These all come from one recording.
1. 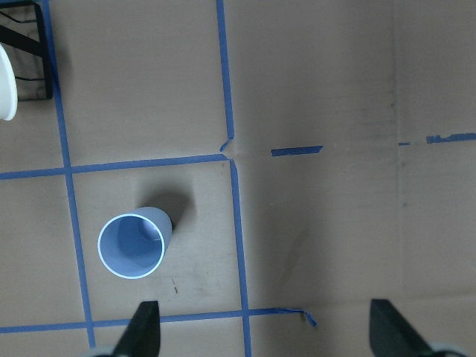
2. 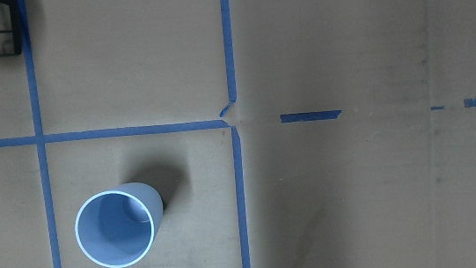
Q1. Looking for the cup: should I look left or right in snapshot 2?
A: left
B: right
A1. A

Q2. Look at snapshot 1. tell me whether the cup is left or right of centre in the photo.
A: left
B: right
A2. A

